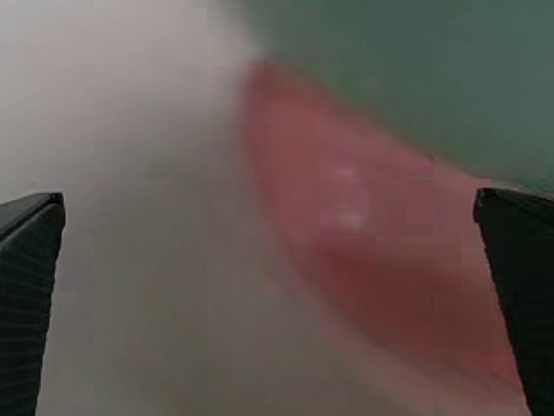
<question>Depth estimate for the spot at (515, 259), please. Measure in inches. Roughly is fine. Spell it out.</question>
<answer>four inches</answer>
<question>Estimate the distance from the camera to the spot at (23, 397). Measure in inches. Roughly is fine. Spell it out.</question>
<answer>three inches</answer>
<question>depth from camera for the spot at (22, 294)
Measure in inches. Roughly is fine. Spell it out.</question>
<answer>three inches</answer>
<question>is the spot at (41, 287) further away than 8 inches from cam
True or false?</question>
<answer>false</answer>
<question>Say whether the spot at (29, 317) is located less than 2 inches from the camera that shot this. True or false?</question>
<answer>false</answer>
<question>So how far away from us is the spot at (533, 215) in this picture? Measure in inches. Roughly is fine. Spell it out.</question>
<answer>four inches</answer>
